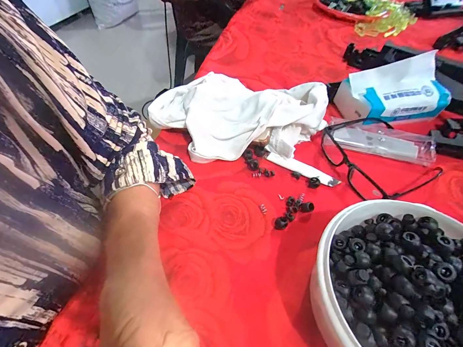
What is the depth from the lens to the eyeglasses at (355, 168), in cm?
36.3
